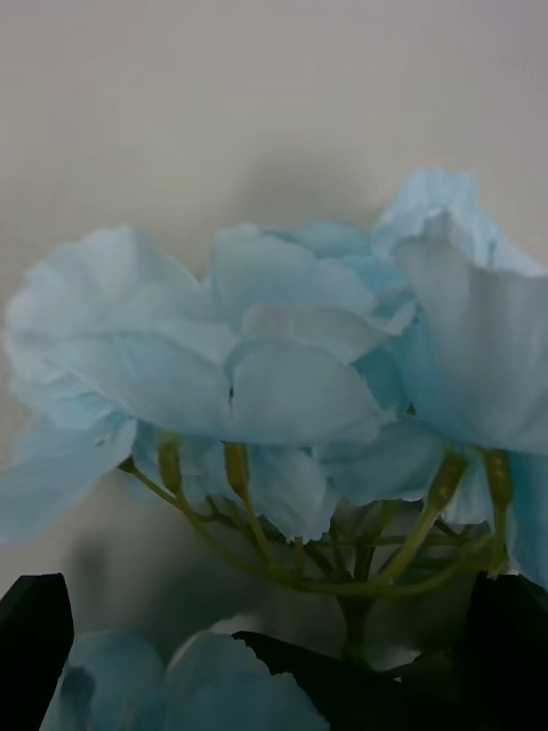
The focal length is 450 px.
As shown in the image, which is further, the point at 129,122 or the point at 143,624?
the point at 143,624

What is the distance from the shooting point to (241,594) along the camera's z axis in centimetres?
14.3

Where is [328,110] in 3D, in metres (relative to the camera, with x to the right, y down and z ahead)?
(0.014, -0.065, 0.114)

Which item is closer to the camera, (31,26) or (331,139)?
(31,26)

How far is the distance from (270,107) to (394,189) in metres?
0.040

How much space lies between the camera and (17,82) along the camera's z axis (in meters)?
0.097

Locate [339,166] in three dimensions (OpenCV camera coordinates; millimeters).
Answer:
(18, -53, 118)

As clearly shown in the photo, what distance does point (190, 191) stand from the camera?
0.111 meters

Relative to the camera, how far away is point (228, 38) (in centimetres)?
10.4

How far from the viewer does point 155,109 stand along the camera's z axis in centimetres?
10.4

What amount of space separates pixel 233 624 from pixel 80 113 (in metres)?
0.151

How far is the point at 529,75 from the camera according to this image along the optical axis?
0.407 ft

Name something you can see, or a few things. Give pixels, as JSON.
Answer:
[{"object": "fluffy pale blue flowers", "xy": [285, 367]}]

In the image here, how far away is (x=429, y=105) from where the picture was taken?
0.392ft

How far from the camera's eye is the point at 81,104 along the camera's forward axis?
0.101 m

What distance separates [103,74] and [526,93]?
11.4 centimetres

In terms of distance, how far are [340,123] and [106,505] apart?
0.121m

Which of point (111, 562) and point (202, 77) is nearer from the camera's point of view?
point (202, 77)
